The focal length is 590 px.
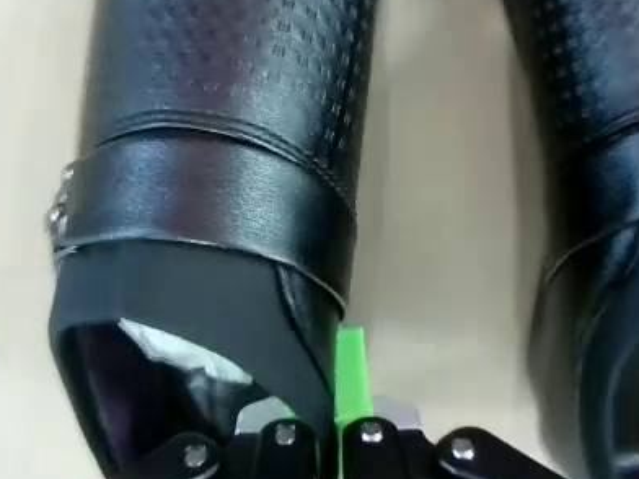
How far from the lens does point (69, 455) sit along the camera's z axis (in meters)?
0.264

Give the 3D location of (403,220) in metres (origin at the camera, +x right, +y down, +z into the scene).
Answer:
(0.030, -0.007, 0.210)

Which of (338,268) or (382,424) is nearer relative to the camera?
(382,424)

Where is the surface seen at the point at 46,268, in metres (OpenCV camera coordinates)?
(-0.111, 0.013, 0.223)

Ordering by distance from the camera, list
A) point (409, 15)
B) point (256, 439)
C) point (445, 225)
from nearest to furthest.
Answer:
point (256, 439) → point (409, 15) → point (445, 225)

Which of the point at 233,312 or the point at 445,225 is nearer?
the point at 233,312

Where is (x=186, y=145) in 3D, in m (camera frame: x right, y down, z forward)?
(-0.026, -0.018, 0.114)

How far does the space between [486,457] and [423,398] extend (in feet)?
0.485

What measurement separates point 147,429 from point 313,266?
0.229ft

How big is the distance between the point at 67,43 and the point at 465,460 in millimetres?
181

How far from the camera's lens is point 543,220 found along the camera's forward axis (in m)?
0.207

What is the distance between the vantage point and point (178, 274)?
0.110m

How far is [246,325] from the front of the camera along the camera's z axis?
4.43 inches

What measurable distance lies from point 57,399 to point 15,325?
0.136 feet

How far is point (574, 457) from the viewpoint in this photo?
14.6 centimetres

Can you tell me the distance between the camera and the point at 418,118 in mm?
195

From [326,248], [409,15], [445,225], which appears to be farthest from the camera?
[445,225]

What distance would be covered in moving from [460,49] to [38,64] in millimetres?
149

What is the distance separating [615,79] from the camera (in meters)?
0.127

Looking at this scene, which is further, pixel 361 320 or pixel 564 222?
pixel 361 320

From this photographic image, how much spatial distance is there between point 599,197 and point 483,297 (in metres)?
0.098

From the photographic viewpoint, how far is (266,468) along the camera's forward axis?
95 millimetres

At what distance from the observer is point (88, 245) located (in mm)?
115
